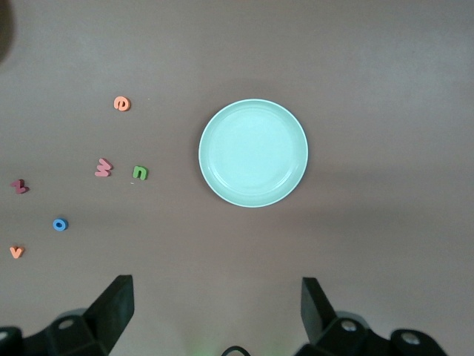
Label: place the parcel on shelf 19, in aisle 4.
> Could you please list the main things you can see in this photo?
A plate, small colourful letters, black gripper parts
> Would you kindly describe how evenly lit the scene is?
The lighting is soft and fairly even, with only faint shadows on the surface.
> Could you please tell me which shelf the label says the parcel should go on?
Shelf 19
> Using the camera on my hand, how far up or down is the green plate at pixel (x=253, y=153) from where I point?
up: 0.063 m
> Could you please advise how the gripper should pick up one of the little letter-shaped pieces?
Close the fingers gently around its sides, keeping them low to the surface without pressing down hard.
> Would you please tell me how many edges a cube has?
12 edges
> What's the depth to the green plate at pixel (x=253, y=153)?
0.540 m
